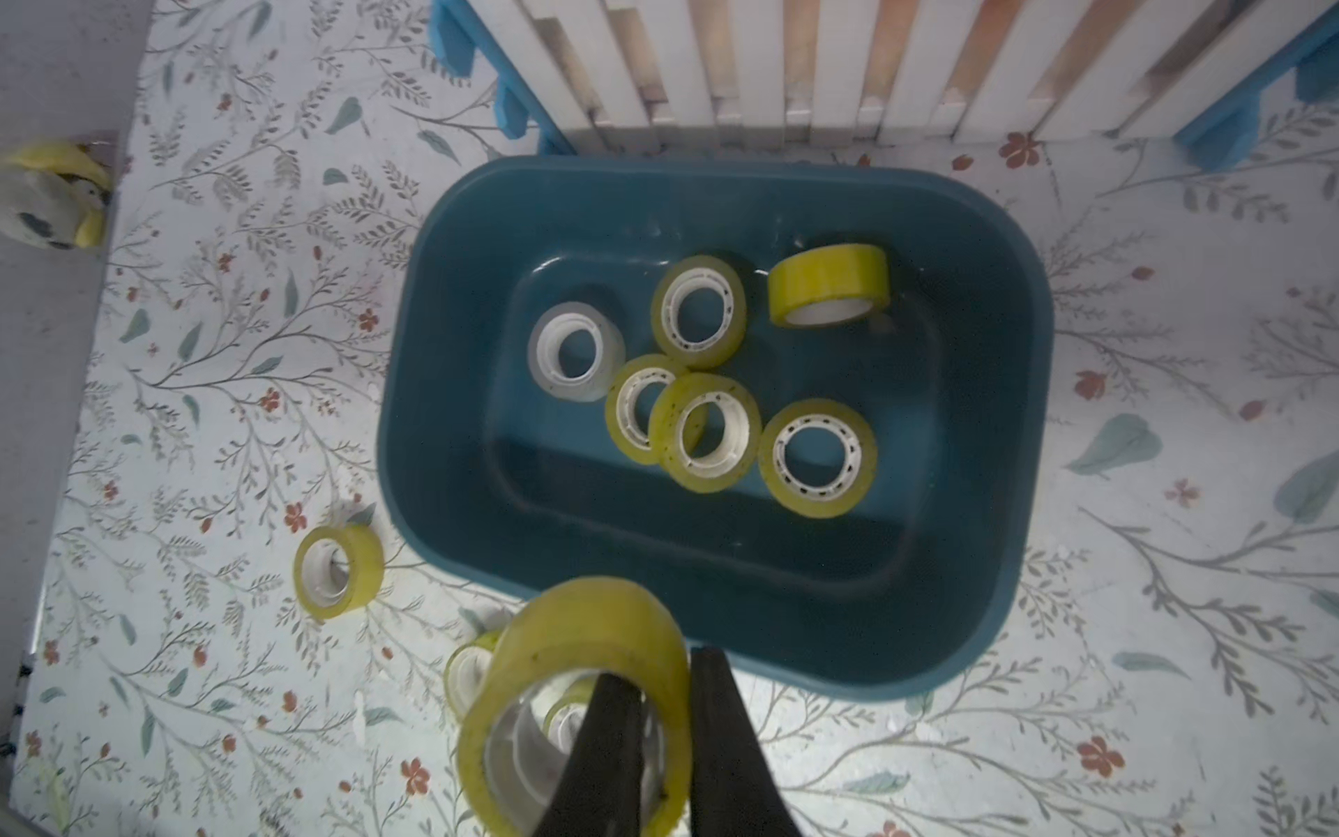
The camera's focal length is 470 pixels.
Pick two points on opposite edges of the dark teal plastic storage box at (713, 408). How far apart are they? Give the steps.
True size ≈ 24.6 cm
Edges: (390, 361), (1038, 457)
Size in the image = √((1038 - 390)² + (457 - 361)²) = 655 px
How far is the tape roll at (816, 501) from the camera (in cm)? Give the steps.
True size ≈ 4.8 cm
Edges: (760, 458), (876, 458)
Size in the image = 876 - 760 = 116 px
Depth = focal length × true size / size in the image = 470 × 4.8 / 116 = 19.4 cm
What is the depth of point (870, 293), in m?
0.18
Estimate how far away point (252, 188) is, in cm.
33.5
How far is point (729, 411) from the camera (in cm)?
21.5
